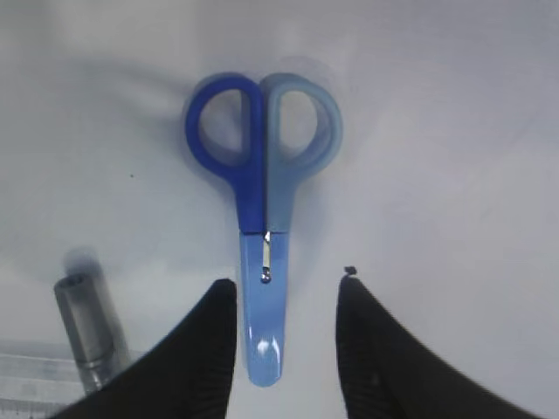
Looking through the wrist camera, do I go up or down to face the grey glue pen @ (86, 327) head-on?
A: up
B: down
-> B: down
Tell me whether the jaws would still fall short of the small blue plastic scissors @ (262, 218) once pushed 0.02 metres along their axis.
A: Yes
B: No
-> A: Yes
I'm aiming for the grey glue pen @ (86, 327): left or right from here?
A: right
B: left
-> B: left
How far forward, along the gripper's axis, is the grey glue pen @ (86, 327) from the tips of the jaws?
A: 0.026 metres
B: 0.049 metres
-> A: 0.026 metres
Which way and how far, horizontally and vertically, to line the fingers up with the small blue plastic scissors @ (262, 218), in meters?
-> left by 0.009 metres, up by 0.010 metres
